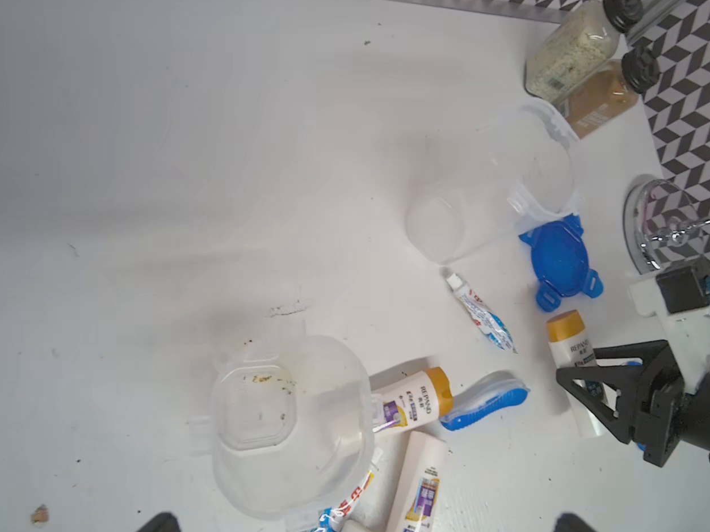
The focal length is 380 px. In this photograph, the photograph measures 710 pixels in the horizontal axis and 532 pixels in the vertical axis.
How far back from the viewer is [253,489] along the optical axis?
27.7 cm

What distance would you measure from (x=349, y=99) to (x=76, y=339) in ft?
1.024

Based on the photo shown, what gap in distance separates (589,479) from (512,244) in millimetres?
259

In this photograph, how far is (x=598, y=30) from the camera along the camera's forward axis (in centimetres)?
42.2

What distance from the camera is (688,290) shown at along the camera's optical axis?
288mm

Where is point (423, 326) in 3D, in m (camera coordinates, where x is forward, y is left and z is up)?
(0.372, -0.067, -0.058)

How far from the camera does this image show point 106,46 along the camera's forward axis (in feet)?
1.047

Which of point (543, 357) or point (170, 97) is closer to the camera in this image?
point (170, 97)

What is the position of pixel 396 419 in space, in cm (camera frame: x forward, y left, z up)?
(31.2, -3.5, -12.3)

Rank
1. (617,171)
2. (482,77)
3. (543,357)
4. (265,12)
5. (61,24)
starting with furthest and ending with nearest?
(617,171), (482,77), (543,357), (265,12), (61,24)

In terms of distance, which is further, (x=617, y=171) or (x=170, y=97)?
(x=617, y=171)

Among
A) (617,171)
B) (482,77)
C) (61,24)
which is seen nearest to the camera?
(61,24)

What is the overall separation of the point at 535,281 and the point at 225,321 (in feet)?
1.129

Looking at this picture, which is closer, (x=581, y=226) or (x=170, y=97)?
(x=170, y=97)

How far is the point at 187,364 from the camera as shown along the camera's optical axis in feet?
0.925

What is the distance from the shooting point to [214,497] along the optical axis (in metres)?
0.267

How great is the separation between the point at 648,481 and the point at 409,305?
0.373m

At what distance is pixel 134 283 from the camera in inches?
11.13

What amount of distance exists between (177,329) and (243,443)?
9.7 centimetres

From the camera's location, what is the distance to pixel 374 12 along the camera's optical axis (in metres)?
0.443

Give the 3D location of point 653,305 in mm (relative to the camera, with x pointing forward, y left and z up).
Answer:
(304, -235, -30)

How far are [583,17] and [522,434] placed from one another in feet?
1.350

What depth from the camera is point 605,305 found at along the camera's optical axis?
19.05 inches
